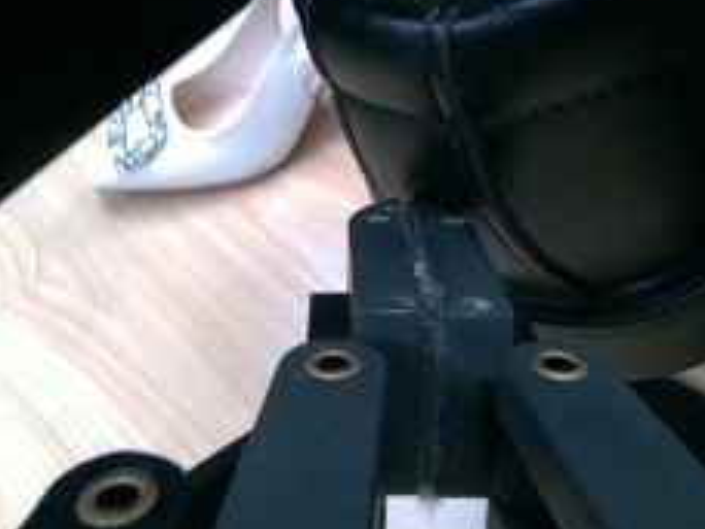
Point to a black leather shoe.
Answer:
(592, 112)

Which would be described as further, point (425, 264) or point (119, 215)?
point (119, 215)

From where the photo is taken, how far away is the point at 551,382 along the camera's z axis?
0.232 feet

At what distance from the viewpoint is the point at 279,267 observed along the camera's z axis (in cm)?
34.2

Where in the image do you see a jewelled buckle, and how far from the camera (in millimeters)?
(153,112), 384 millimeters

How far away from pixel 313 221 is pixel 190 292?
0.243 ft

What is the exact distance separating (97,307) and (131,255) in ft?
0.116

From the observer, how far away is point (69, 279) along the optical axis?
0.386 meters

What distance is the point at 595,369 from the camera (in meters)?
0.073

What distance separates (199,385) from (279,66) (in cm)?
17.5

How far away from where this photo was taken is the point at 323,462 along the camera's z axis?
0.060 metres

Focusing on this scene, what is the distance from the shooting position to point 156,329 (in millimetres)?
343

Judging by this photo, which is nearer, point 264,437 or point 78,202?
point 264,437

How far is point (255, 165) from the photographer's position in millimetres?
374

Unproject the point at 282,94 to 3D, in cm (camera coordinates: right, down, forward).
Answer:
(-3.8, -9.3, 36.2)

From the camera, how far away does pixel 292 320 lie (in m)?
0.319

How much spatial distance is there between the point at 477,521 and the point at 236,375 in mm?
125

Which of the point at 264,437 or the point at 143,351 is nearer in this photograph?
the point at 264,437

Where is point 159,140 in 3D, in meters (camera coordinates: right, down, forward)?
(-0.108, -0.070, 0.374)
